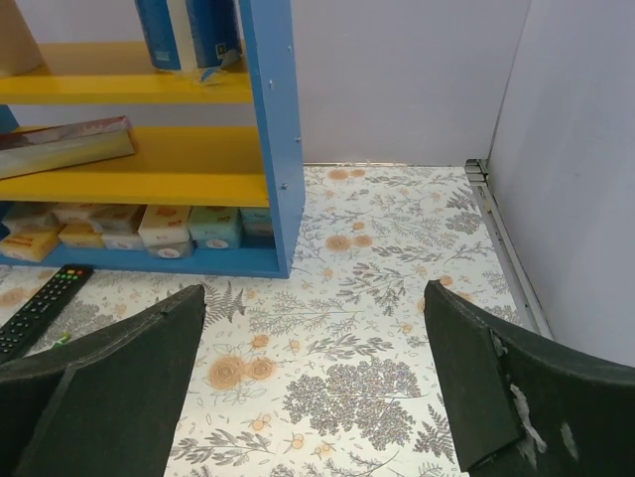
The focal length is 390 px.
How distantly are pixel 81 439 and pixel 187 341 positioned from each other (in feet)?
0.18

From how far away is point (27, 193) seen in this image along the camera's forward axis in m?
0.52

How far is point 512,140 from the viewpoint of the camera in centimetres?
67.5

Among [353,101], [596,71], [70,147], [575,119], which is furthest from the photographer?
[353,101]

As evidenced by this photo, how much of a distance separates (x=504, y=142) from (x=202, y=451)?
2.244ft

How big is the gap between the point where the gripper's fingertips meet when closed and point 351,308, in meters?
0.39

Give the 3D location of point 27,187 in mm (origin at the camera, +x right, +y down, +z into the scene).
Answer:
(-395, -75, 524)

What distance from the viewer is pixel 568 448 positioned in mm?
65

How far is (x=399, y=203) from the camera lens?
70.0cm

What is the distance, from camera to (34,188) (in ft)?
1.72

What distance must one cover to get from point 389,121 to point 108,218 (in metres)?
0.53

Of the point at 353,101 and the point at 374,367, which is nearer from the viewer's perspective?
the point at 374,367

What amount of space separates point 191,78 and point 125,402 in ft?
1.36

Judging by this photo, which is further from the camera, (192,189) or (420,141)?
(420,141)

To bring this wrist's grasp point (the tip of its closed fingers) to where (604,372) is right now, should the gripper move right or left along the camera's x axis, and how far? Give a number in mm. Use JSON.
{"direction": "right", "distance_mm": 52}

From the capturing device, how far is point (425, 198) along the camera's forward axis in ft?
2.32

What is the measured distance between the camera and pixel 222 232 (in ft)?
1.89

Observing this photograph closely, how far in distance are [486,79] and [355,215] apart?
34.5 cm

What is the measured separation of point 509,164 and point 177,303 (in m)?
0.69

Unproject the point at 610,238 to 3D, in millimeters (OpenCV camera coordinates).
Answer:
(313, -5, 412)

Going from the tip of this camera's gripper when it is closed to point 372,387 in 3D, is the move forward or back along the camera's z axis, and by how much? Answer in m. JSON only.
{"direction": "forward", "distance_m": 0.296}

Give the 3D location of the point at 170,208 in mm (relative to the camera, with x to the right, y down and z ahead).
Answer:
(-229, -54, 602)

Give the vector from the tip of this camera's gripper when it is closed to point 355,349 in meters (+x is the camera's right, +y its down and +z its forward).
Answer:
(0.048, 0.113, 0.334)

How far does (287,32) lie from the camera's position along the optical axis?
1.480 feet

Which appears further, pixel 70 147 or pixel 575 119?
pixel 70 147

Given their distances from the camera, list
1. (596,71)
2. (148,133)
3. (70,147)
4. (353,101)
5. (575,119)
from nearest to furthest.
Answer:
(596,71), (575,119), (70,147), (148,133), (353,101)

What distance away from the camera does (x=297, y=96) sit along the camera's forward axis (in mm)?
531
